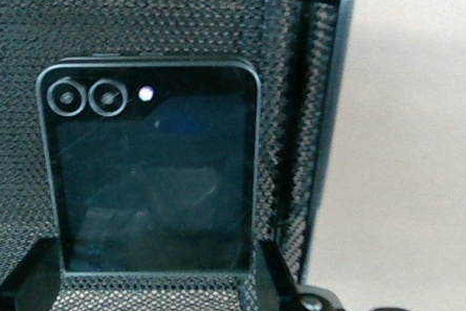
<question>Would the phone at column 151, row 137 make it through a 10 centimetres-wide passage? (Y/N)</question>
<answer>Y.</answer>
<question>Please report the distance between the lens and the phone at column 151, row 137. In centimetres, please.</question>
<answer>Roughly 13.4 centimetres.</answer>
